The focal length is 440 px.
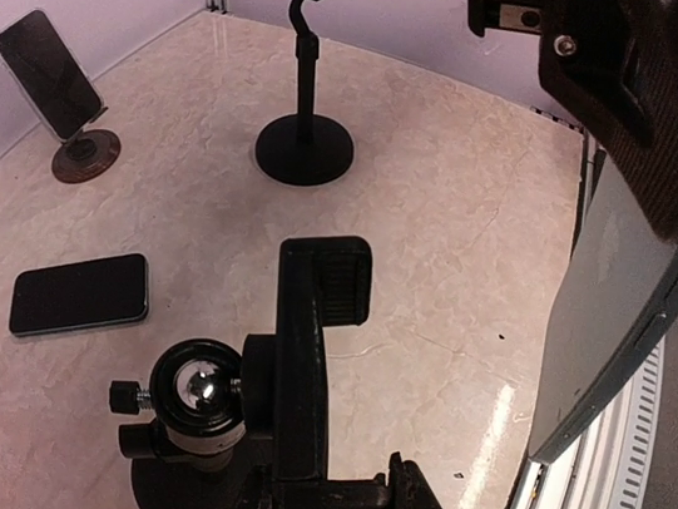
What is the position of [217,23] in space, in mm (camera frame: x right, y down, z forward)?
(-214, -414, 699)

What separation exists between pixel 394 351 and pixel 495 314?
0.353ft

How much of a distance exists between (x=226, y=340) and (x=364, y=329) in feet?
0.388

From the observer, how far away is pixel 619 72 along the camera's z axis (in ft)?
0.288

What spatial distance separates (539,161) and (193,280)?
1.466 ft

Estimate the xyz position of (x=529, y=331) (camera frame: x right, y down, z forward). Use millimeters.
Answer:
(180, 72, 388)

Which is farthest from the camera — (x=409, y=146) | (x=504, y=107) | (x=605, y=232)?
(x=504, y=107)

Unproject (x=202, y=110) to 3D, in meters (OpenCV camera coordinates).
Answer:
(-0.178, -0.188, 0.541)

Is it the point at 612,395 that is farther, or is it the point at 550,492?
the point at 550,492

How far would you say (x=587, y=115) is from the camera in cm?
8.5

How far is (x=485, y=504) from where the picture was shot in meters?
0.295

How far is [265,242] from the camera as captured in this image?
42.4cm

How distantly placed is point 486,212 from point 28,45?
53.0 centimetres

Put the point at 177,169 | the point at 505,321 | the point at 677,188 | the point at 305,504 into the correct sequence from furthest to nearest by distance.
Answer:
the point at 177,169 > the point at 505,321 > the point at 305,504 > the point at 677,188

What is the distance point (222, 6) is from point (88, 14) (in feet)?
1.082

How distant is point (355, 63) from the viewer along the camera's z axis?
632 mm

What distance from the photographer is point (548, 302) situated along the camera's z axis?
0.409 meters

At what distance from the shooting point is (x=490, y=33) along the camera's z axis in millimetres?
607

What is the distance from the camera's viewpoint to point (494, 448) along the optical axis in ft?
1.058

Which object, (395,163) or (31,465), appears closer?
(31,465)

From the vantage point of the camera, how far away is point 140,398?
0.330ft

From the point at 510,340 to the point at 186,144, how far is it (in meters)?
0.418

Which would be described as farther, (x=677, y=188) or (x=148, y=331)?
(x=148, y=331)
